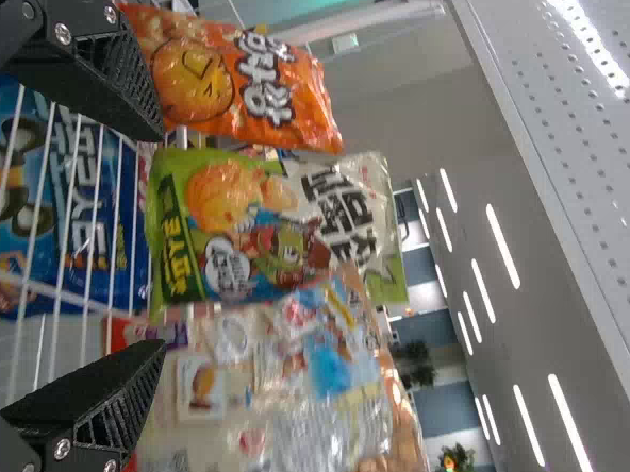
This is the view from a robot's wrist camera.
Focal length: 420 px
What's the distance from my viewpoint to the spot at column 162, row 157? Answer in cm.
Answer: 39.7 centimeters
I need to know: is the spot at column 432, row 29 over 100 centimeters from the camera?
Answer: yes
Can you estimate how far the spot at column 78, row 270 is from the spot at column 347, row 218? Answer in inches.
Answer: 9.4 inches
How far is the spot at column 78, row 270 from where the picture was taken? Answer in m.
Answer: 0.368 meters
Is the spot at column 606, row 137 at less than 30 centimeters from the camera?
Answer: no
